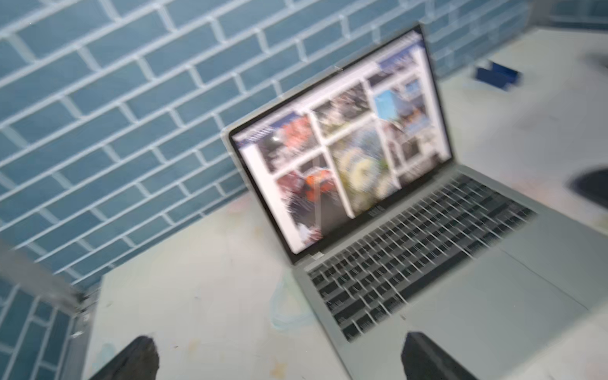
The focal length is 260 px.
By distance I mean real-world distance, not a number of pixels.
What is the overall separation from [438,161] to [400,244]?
14.3 cm

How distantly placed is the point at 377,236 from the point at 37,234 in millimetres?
588

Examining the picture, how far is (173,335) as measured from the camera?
1.214ft

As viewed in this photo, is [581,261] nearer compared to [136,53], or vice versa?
[581,261]

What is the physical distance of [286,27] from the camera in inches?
17.26

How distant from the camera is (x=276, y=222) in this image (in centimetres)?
35.9

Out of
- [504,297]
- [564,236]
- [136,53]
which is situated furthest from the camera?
[136,53]

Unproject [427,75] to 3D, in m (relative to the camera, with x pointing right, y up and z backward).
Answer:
(0.165, 0.145, -0.371)

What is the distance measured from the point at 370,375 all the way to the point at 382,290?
88mm

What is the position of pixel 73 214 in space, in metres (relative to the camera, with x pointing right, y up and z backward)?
(-0.422, -0.042, -0.439)

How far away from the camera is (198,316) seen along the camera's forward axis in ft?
1.253

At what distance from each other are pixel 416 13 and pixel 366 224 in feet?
1.371

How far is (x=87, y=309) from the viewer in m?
0.478

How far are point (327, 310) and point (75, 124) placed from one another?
0.457 metres

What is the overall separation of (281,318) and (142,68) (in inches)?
15.84

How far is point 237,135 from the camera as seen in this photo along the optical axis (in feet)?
1.030

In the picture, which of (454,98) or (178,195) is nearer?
(178,195)

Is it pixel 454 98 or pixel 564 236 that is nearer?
pixel 564 236

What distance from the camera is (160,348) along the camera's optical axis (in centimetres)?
36.3

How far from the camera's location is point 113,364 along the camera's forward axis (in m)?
0.075

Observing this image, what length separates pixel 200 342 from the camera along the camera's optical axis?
0.353 m

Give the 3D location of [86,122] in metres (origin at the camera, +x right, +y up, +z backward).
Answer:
(-0.345, 0.100, -0.383)

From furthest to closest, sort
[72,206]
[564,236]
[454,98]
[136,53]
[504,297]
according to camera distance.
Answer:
[454,98] → [72,206] → [136,53] → [564,236] → [504,297]
